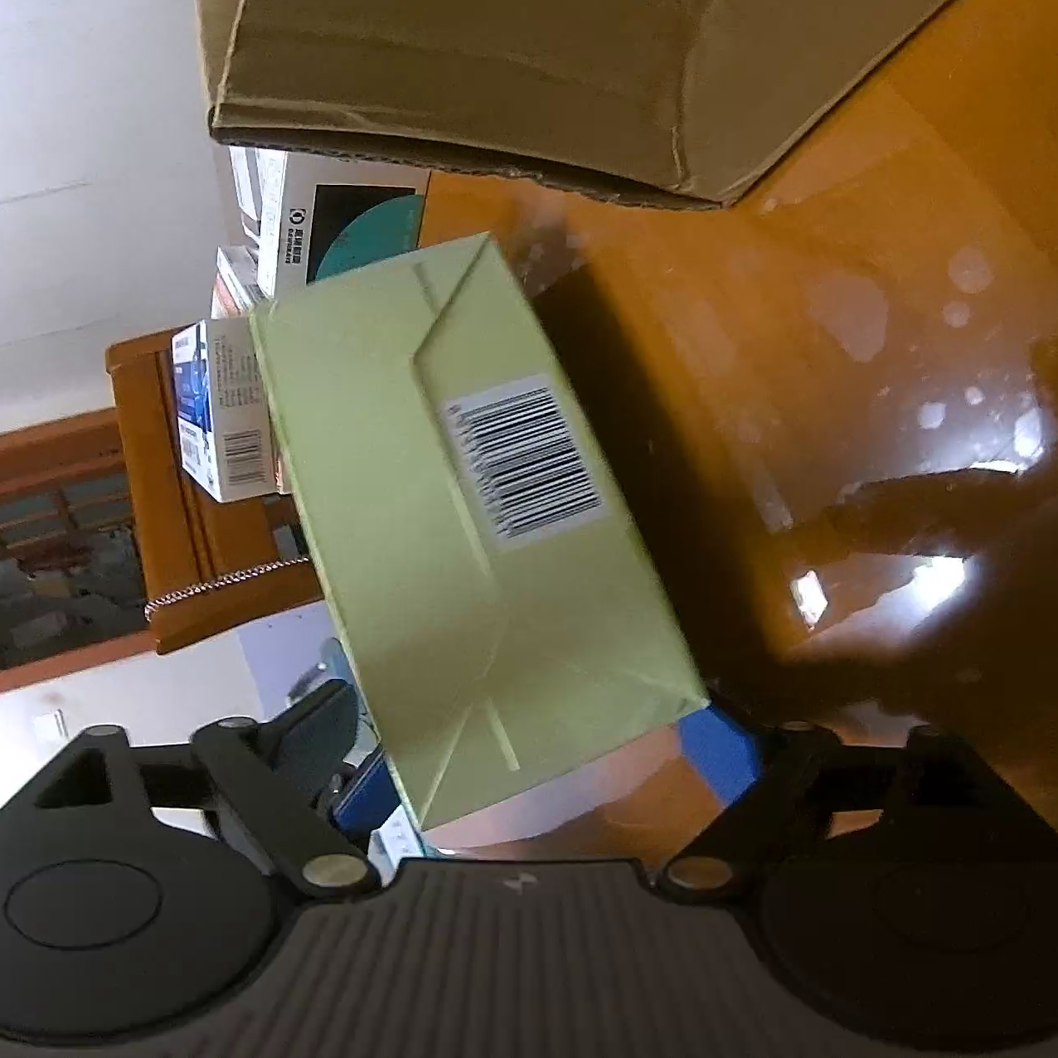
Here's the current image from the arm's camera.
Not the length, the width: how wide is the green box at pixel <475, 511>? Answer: In reality, the green box at pixel <475, 511> is 6.2 centimetres wide.
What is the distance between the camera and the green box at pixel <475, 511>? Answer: The camera is separated from the green box at pixel <475, 511> by 12.2 centimetres.
